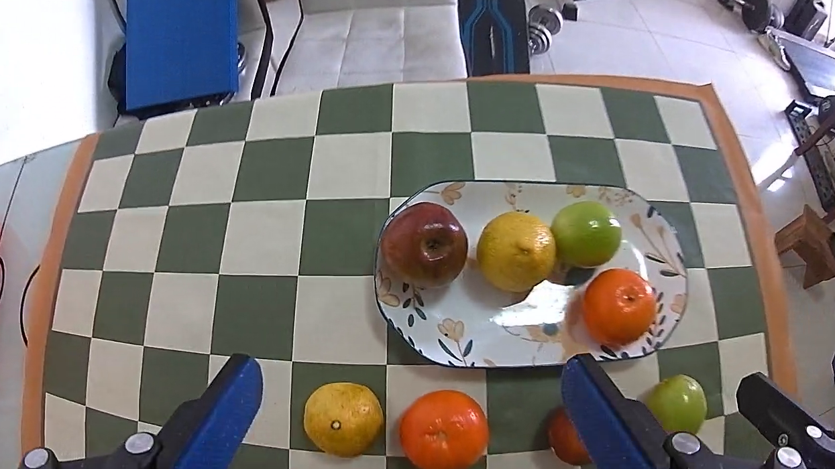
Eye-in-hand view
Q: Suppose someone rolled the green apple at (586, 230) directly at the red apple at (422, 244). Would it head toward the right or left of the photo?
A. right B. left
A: B.
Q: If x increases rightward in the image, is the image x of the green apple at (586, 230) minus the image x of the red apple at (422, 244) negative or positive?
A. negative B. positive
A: B.
